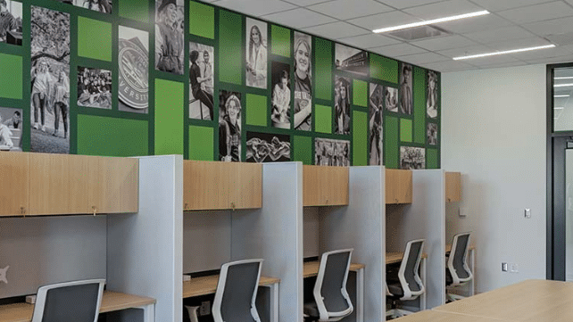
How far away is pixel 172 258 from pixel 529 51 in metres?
5.52

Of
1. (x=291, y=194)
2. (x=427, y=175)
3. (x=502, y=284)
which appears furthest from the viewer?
(x=502, y=284)

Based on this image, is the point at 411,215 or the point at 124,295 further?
the point at 411,215

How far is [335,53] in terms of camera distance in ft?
24.7

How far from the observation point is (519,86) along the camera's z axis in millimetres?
9026

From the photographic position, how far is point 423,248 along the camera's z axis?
24.4 feet

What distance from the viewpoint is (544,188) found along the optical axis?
8797 millimetres

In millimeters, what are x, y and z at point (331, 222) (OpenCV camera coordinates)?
(479, 663, 6943)

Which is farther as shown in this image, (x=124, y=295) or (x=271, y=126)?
(x=271, y=126)

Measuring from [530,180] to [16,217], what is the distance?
22.6 feet

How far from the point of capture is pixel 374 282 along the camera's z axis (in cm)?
653

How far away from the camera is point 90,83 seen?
16.1 feet

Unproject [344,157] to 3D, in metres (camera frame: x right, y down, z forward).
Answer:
(0.66, -0.03, 7.52)

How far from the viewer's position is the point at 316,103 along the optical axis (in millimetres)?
7187

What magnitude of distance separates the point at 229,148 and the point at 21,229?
217cm

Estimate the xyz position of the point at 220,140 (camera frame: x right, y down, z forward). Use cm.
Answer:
(-61, -18, 600)

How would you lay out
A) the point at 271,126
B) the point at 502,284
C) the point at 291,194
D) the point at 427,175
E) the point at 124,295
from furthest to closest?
the point at 502,284
the point at 427,175
the point at 271,126
the point at 291,194
the point at 124,295

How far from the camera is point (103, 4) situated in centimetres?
506

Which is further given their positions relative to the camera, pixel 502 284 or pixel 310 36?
pixel 502 284

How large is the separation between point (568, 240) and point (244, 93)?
5.06 metres

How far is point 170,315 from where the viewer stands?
14.7ft

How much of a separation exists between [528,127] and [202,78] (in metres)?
5.11

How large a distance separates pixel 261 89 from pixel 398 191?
211 centimetres
